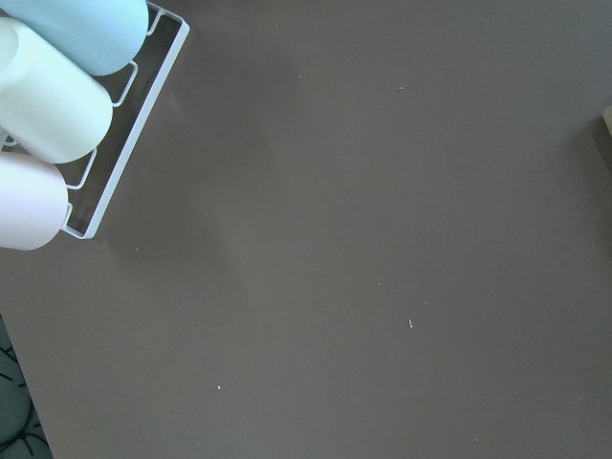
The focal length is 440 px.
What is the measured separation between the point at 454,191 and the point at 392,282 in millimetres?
96

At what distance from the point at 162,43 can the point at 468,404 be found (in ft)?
1.411

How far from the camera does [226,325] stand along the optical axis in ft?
1.364

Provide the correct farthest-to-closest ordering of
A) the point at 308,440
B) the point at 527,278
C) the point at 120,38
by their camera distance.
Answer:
1. the point at 308,440
2. the point at 527,278
3. the point at 120,38

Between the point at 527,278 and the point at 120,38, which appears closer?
the point at 120,38

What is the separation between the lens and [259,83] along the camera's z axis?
408 millimetres

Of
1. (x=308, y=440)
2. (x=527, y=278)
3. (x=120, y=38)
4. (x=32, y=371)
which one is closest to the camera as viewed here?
(x=120, y=38)

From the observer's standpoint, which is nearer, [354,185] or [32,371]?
[354,185]

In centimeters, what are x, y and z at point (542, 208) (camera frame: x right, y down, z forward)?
(20.0, -2.0, 37.7)

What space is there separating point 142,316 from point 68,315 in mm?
77

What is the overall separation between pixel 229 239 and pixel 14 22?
0.736ft

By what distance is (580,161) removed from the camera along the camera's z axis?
14.66 inches

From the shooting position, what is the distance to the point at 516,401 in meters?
0.381

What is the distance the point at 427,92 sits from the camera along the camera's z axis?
15.29 inches

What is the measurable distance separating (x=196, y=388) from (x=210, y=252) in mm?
129

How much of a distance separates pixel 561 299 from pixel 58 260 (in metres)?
0.465

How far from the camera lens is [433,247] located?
0.389 m

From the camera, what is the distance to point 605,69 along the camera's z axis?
36.9 centimetres

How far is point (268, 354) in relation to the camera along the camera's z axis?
1.346ft

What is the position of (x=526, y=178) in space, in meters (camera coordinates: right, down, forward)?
(0.187, -0.046, 0.378)

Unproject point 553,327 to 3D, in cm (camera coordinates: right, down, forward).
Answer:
(20.9, 8.1, 37.7)

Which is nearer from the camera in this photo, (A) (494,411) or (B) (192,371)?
(A) (494,411)

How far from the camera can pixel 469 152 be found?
1.261ft
